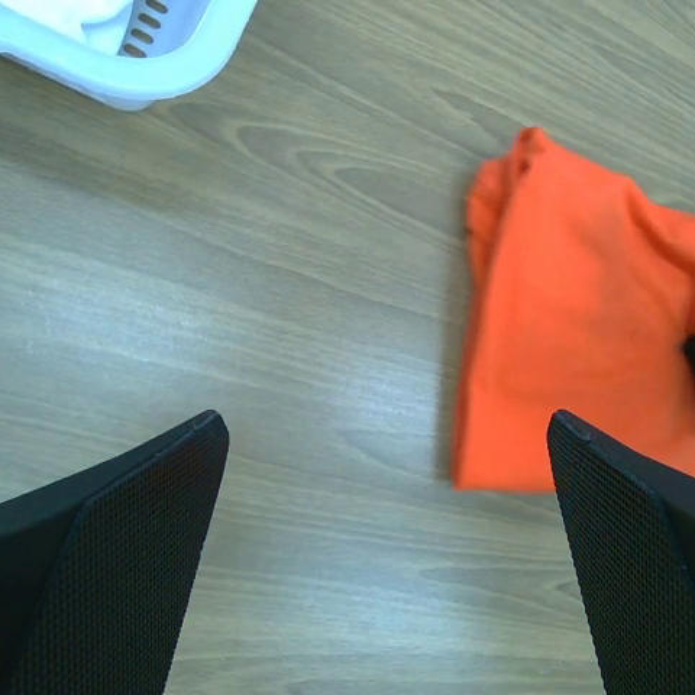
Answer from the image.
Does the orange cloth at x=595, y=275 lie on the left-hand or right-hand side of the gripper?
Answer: The lateral correction needed for the orange cloth is to the right.
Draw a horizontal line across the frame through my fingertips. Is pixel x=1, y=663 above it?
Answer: No.
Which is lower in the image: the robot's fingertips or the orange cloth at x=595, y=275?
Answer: In the image, the robot's fingertips appear lower than the orange cloth at x=595, y=275.
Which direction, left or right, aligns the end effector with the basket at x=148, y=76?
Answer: With the gripper as reference, the basket at x=148, y=76 sits to the left.
